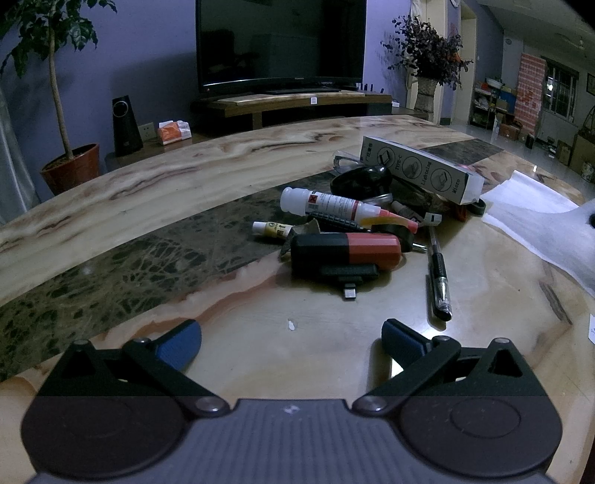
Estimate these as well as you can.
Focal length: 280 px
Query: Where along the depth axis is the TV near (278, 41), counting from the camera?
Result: Maybe 1036mm.
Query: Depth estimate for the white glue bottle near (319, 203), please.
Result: Estimated at 239mm.
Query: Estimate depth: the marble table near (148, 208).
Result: I'd say 283mm.
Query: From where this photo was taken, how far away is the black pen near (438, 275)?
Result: 183mm, roughly.
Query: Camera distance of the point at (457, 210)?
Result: I'd say 266mm.
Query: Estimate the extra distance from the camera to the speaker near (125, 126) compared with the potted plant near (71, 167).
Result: It's 227mm farther away.
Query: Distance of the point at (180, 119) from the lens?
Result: Around 1202mm.
